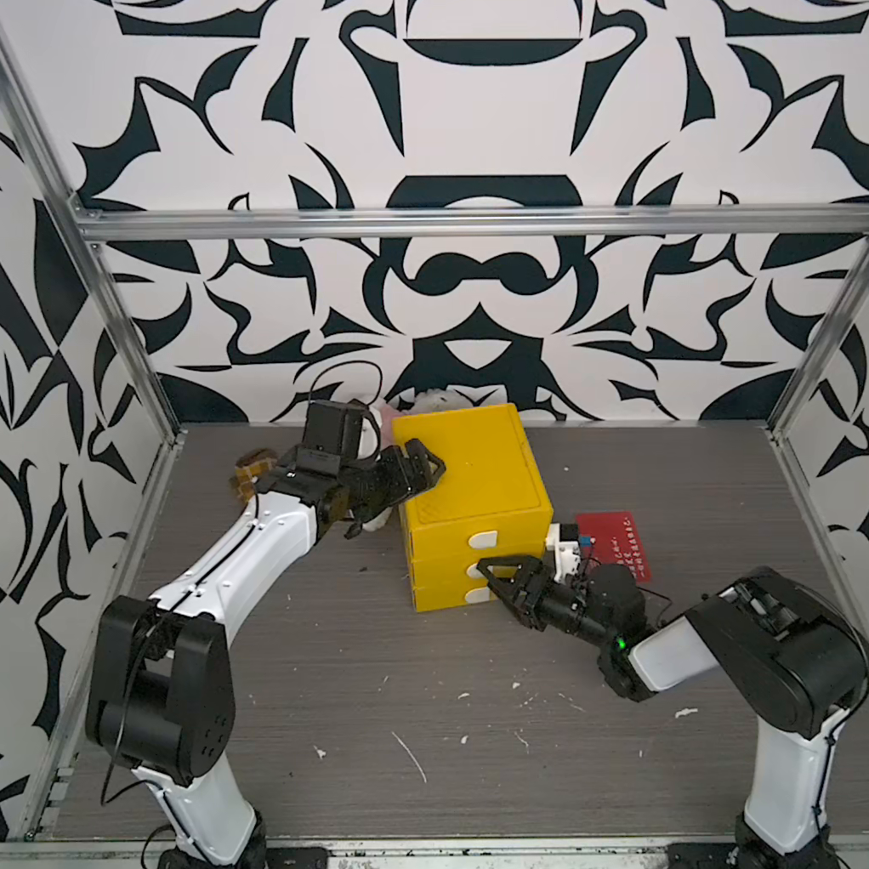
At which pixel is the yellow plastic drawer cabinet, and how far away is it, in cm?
(489, 499), 84.2 cm
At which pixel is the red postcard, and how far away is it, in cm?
(615, 539), 106.3 cm
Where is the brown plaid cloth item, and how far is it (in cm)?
(243, 479), 112.6 cm
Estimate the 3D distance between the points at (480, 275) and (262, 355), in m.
0.41
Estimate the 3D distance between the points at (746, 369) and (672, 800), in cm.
75.2
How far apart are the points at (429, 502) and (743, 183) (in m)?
0.65
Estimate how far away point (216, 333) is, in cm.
110.4
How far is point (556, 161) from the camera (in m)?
0.90
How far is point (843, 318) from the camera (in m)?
1.06
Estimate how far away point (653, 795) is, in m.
0.82
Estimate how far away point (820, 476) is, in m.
1.17
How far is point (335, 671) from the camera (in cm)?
92.1
